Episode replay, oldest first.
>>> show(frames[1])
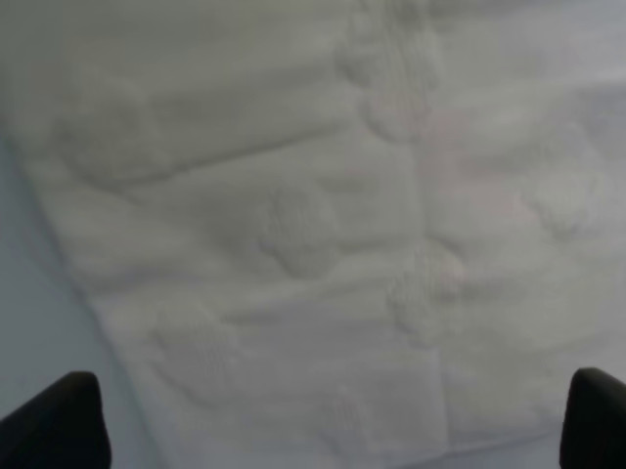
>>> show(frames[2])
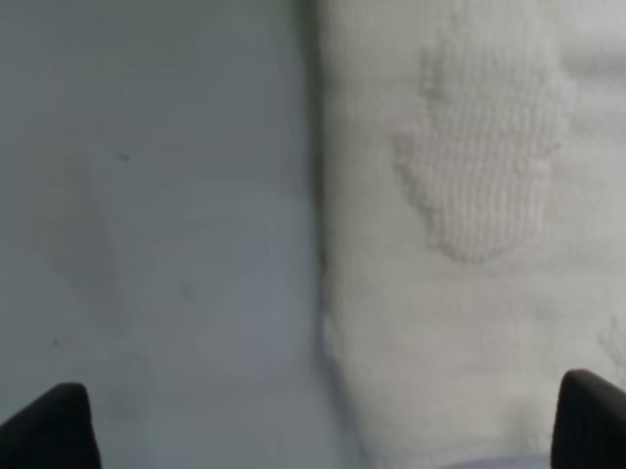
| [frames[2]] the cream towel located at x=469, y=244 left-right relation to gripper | right |
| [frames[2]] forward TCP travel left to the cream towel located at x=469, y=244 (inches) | 0.5 |
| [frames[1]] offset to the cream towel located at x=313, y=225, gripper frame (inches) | left: 0.2, up: 0.2 and forward: 3.3 |
